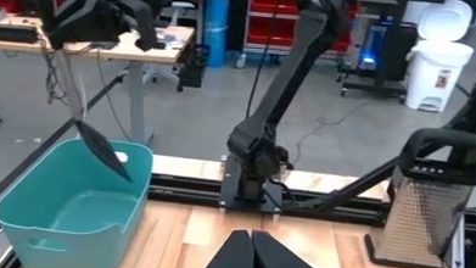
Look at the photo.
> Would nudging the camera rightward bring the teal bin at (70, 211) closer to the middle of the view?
no
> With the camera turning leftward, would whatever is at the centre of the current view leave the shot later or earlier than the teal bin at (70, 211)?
earlier
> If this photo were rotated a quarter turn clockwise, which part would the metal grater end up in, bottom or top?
bottom
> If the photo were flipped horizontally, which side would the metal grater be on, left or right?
left
